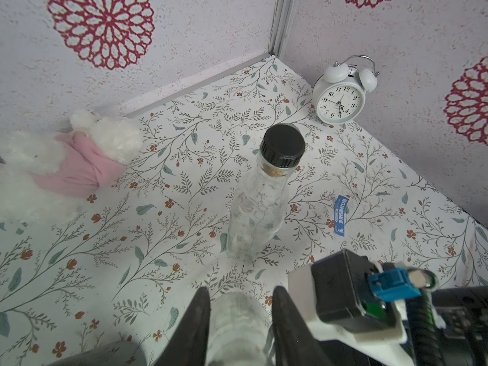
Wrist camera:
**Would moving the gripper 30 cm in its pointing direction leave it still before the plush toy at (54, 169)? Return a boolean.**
false

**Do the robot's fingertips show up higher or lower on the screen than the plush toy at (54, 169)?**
lower

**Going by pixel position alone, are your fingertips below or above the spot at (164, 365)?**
above

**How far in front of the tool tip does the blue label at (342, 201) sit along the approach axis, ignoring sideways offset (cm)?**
28.9 cm

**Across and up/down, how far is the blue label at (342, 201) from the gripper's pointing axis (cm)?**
right by 19.9 cm, down by 13.4 cm

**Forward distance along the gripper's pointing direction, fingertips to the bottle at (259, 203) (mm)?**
99 mm

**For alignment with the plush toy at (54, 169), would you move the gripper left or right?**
left

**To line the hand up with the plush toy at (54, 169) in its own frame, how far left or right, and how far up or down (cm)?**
left by 24.8 cm, down by 2.0 cm

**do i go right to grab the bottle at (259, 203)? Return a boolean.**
true

